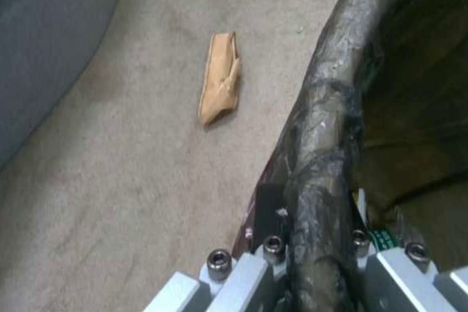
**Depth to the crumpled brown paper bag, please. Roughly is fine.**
approx. 0.58 m

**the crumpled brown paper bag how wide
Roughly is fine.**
approx. 0.08 m

